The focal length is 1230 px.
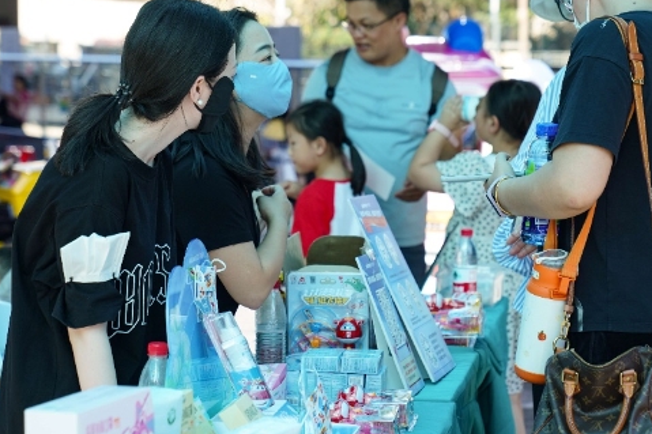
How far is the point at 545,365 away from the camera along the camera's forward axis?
226 cm

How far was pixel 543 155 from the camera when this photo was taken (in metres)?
2.37

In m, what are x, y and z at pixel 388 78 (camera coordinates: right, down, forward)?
(0.24, -0.53, 4.75)

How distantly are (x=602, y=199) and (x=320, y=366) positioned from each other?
2.28 ft

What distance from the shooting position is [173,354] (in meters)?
2.07

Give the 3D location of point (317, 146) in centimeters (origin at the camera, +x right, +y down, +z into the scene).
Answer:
(-3, -25, 439)

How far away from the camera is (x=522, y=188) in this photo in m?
2.27

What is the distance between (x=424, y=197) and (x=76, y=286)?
116 inches

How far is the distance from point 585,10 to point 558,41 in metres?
13.7

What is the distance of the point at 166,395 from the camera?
177 centimetres

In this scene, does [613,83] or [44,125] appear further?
[44,125]

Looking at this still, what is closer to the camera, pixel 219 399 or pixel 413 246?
pixel 219 399

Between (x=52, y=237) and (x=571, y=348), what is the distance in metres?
0.95

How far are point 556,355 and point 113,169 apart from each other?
0.84m

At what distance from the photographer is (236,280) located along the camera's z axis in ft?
8.31

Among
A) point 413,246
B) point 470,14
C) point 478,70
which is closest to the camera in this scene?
point 413,246

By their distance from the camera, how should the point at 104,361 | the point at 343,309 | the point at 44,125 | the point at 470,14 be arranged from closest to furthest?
the point at 104,361 < the point at 343,309 < the point at 44,125 < the point at 470,14

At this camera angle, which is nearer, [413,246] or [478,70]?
[413,246]

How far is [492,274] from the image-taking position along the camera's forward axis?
420 centimetres

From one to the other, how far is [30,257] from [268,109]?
3.00 ft

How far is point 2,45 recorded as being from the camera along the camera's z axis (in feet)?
53.5

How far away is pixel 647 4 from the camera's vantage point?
2275 mm

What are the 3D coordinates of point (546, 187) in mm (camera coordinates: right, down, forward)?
(387, -52, 2163)
